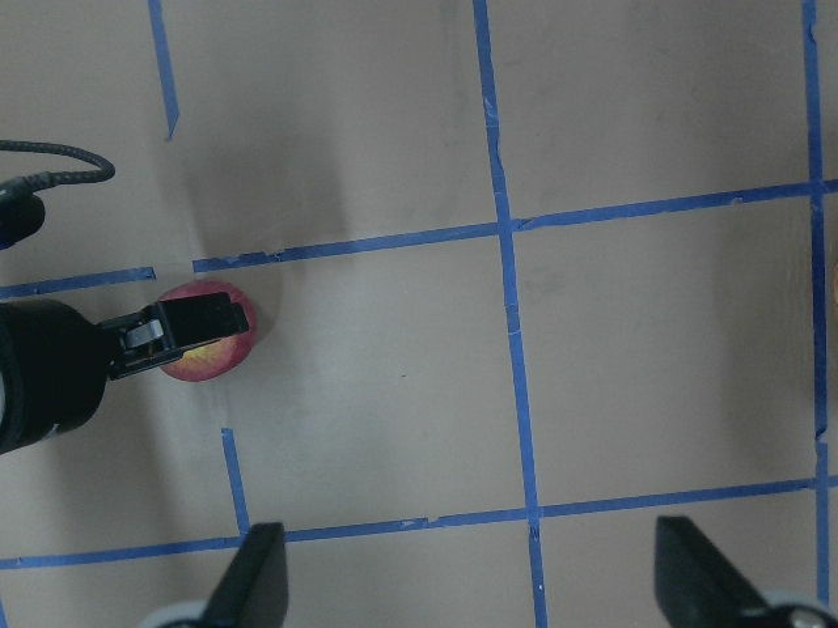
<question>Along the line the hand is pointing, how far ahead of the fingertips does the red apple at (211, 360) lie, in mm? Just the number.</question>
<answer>281</answer>
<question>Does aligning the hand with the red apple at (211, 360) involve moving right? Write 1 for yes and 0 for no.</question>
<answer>0</answer>
